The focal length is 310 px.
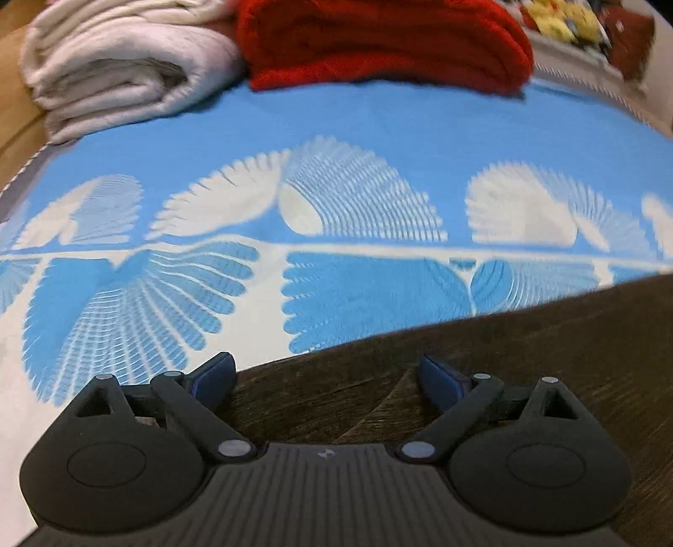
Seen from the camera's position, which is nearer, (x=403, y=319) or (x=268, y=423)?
(x=268, y=423)

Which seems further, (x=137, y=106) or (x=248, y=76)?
(x=248, y=76)

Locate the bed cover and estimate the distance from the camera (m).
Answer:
(378, 139), 0.341 m

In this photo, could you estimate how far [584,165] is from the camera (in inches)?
12.69

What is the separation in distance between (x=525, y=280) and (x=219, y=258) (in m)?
0.238

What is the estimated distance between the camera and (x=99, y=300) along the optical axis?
21.3 centimetres

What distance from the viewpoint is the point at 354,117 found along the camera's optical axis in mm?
382

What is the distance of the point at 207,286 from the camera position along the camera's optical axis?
0.711 feet

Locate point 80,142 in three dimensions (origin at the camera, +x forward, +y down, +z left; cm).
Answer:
(47.6, -30.9, 54.6)

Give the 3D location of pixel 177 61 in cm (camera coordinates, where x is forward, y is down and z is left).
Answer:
(38.0, -36.8, 25.0)

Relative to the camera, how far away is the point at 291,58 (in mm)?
445

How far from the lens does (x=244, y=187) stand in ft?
0.951

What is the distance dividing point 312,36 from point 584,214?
1.588 feet

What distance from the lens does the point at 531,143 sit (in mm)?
350

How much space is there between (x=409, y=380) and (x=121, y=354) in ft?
0.619

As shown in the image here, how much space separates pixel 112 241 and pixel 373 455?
0.311 meters

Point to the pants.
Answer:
(486, 366)

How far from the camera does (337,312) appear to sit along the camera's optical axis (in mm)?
200

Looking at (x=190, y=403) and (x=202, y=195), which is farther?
(x=202, y=195)
